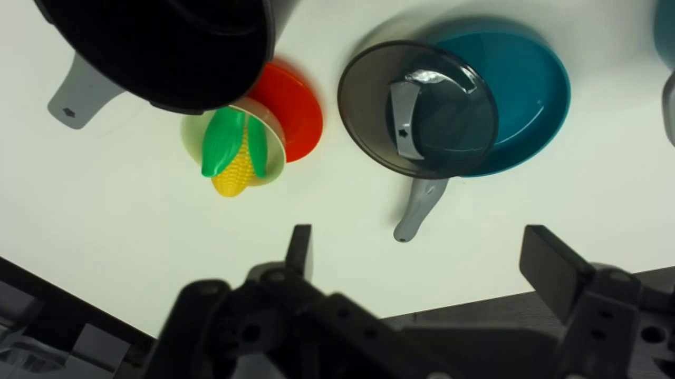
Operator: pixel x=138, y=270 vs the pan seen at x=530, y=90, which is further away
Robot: pixel x=138, y=270
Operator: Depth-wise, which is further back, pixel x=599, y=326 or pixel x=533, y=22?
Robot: pixel x=533, y=22
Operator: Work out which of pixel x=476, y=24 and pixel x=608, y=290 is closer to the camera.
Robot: pixel x=608, y=290
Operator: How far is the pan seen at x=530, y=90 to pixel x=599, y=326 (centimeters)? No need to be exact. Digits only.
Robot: 21
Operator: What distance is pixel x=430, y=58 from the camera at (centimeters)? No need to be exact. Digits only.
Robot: 24
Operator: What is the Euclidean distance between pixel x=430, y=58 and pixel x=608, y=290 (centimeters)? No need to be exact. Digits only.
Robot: 17
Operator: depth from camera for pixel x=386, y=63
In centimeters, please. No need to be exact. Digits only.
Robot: 25
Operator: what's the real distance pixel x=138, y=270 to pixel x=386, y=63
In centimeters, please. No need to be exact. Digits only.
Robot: 45
